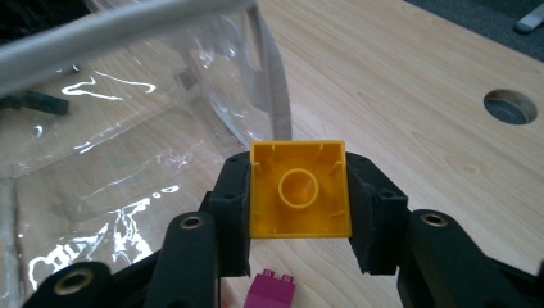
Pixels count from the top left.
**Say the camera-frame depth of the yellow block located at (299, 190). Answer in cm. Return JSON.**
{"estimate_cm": 10.1}

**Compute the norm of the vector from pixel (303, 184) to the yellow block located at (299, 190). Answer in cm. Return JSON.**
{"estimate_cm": 0.4}

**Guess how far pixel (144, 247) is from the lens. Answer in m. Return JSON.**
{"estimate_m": 0.253}

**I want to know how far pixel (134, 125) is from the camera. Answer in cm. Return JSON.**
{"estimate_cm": 32.9}

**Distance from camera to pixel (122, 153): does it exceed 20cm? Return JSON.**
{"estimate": true}

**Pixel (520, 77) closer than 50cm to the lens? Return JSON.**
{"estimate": true}

